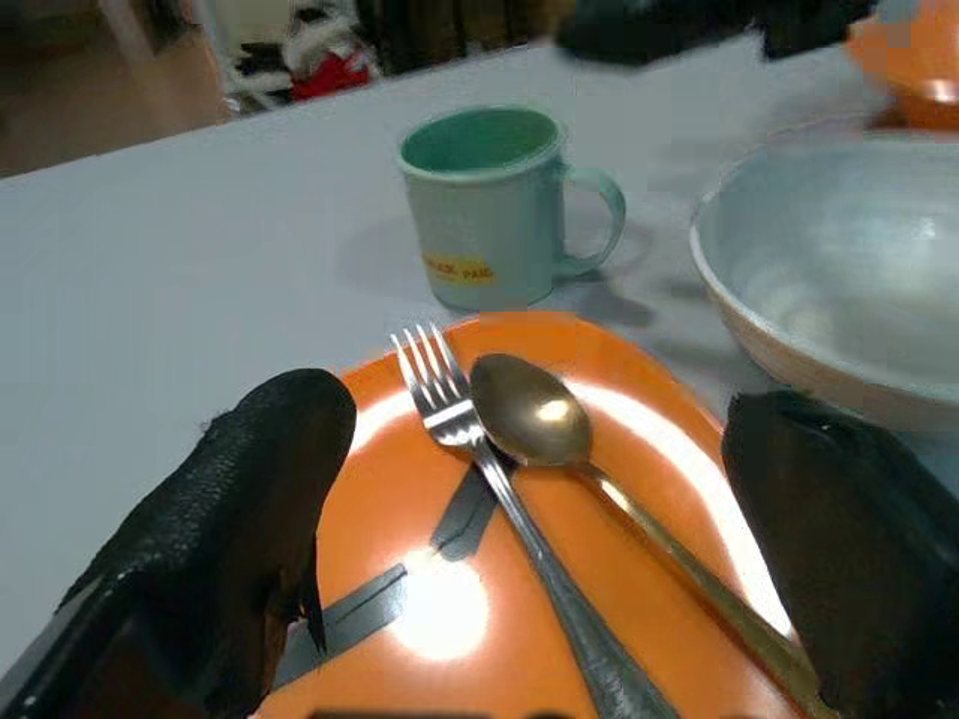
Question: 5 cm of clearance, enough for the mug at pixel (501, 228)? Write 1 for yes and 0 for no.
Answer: 0

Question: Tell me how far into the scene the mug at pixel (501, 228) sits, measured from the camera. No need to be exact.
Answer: approx. 0.27 m

